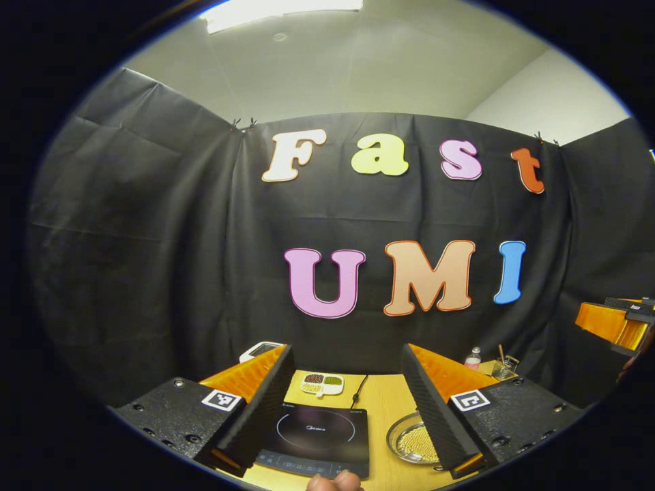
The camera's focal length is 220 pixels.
Is the separation between the spot at x=500, y=345 and the camera under 110 centimeters? (Y/N) Y
For the log: distance between the spot at x=418, y=188 and the spot at x=515, y=244, in centimeters? A rough figure will do. 47
How far back from the lens is the light wooden table located at x=383, y=409, in centimeters? A rough figure will do. 48
Where along the depth axis is the spot at x=512, y=129, counting from the camera, in centimeters? A rough figure will do. 64
What's nearer the camera in this picture, the spot at x=293, y=162 or the spot at x=515, y=244? spot at x=515, y=244
Find the distance between the spot at x=418, y=188 and the camera. In centimeters, please. A rough figure will do. 72
